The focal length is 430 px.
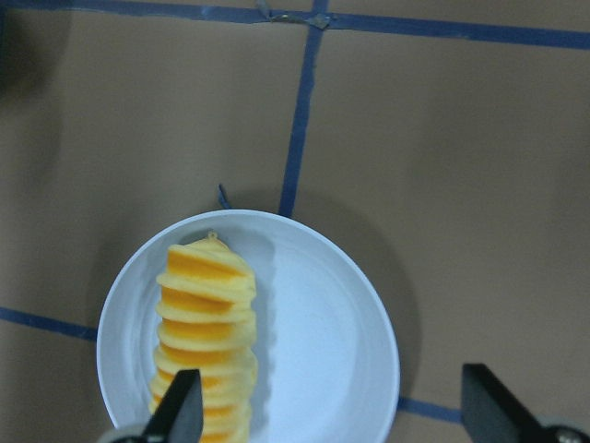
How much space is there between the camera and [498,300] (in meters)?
0.26

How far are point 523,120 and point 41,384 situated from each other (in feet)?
1.25

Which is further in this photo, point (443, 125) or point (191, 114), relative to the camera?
point (191, 114)

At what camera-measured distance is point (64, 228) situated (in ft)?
1.03

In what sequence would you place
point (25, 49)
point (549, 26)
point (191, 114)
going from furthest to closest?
point (25, 49) > point (191, 114) > point (549, 26)

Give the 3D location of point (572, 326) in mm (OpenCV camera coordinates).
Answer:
(164, 61, 253)

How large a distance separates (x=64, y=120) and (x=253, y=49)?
0.15 m

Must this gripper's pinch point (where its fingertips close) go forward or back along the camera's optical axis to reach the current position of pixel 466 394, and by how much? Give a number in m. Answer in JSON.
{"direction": "back", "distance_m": 0.020}

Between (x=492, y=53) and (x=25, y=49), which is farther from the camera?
(x=25, y=49)

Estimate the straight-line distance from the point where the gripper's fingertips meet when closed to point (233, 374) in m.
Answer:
0.11

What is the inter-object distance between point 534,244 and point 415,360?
10.1 centimetres

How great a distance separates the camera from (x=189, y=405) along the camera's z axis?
130 millimetres

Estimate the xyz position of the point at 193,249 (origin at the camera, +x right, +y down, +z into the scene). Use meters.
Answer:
(-0.061, 0.016, 0.255)

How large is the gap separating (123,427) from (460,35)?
1.096ft

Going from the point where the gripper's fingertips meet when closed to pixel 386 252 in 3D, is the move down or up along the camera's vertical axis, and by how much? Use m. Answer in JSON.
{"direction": "up", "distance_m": 0.039}

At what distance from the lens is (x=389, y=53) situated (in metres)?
0.27

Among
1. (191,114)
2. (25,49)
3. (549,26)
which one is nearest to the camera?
(549,26)

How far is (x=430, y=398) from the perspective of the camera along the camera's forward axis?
27.1 cm

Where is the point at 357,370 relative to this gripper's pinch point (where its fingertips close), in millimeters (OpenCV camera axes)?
(27, 37, 114)

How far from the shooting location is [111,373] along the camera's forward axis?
287 millimetres

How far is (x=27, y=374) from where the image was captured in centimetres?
32.4

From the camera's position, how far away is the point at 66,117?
12.18 inches

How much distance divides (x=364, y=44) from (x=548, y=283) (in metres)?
0.18

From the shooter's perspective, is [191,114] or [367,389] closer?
[367,389]

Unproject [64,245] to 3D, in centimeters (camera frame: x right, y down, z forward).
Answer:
(-17.0, 1.6, 31.5)

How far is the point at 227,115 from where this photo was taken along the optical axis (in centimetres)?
28.7
